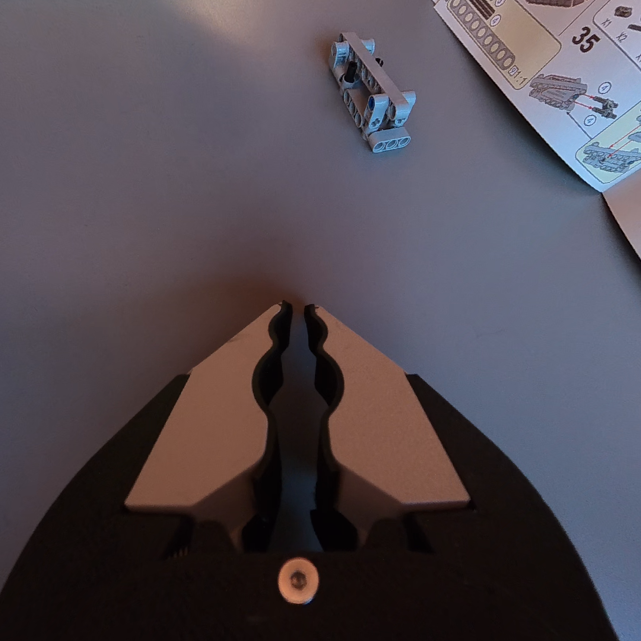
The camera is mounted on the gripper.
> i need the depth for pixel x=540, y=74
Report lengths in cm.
21.2 cm
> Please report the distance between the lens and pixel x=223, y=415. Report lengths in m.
0.081 m
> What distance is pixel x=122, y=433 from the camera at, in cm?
7.5 cm
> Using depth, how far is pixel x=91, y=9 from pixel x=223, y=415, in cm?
24.1 cm
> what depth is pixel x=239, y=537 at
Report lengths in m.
0.116 m
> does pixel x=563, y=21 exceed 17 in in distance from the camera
No
